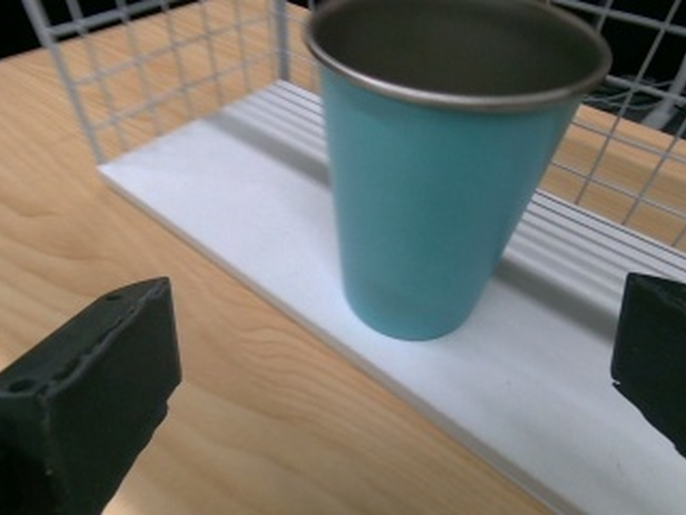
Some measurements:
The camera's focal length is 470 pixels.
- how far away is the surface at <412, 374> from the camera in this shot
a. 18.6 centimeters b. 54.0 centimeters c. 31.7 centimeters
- a. 18.6 centimeters
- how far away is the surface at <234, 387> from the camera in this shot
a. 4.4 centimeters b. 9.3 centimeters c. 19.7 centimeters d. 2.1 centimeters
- c. 19.7 centimeters
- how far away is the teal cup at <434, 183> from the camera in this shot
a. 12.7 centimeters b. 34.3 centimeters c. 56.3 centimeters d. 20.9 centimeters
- a. 12.7 centimeters
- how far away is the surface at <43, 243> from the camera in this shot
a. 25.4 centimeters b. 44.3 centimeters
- a. 25.4 centimeters
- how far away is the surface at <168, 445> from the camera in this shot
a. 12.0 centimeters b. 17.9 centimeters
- b. 17.9 centimeters
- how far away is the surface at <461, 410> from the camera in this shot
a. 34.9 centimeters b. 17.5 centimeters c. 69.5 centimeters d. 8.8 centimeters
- b. 17.5 centimeters
